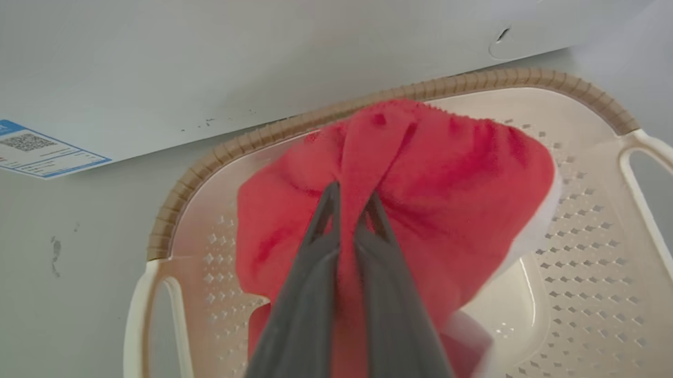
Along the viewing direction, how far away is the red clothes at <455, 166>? 0.118 metres
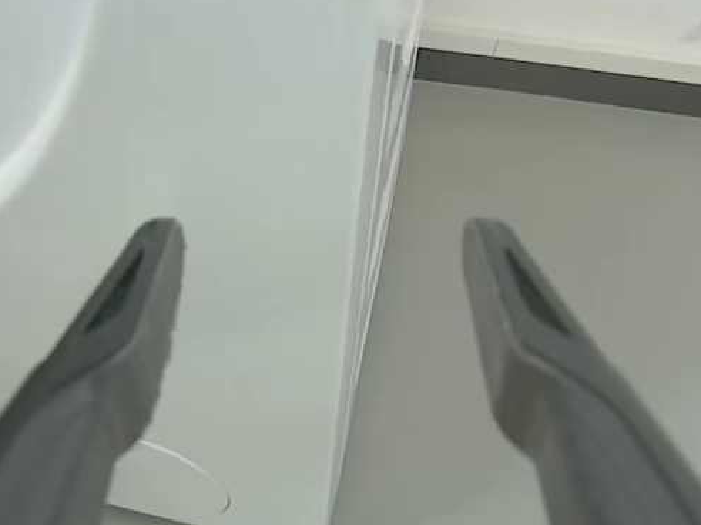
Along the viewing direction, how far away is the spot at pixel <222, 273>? 0.259 metres
